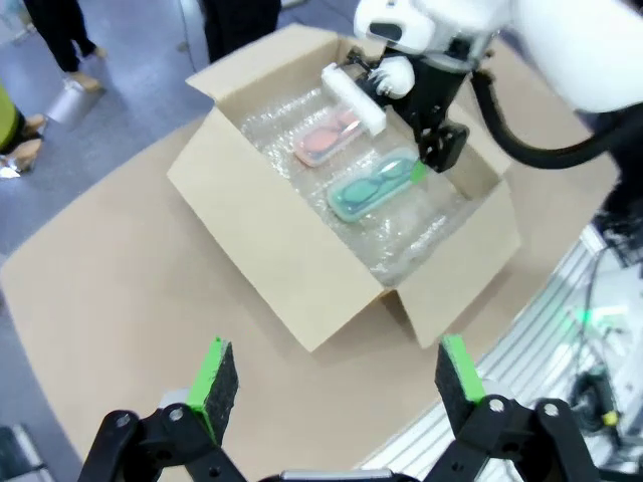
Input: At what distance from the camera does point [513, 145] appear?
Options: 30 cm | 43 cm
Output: 30 cm
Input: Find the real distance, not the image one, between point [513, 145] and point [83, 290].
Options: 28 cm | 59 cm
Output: 59 cm
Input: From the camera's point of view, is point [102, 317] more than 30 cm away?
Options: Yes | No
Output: Yes
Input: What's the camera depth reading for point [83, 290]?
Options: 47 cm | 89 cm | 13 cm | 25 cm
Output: 47 cm
